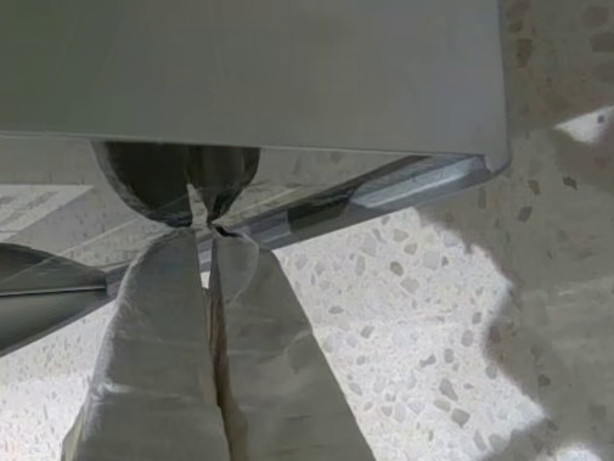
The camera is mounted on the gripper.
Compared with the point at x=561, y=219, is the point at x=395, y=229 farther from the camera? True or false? True.
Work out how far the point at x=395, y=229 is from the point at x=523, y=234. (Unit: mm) 26 mm.
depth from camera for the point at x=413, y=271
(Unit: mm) 159 mm.
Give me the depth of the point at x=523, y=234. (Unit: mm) 145 mm.
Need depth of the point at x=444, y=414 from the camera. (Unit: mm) 156 mm.
